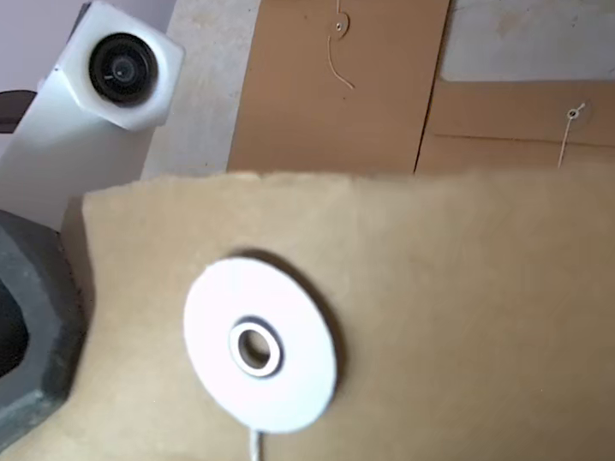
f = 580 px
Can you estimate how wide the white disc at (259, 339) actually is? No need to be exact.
3 cm.
